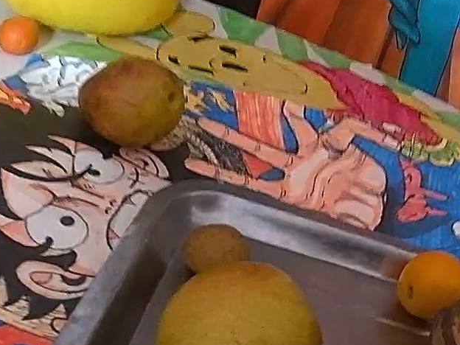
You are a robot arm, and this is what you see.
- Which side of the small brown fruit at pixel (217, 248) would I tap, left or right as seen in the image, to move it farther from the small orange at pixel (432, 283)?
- Right.
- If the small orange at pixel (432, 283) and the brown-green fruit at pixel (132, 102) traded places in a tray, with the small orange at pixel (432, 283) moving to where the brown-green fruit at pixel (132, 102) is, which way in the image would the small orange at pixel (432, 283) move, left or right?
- Left.
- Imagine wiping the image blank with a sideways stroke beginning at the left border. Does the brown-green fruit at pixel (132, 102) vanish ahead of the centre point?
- Yes.
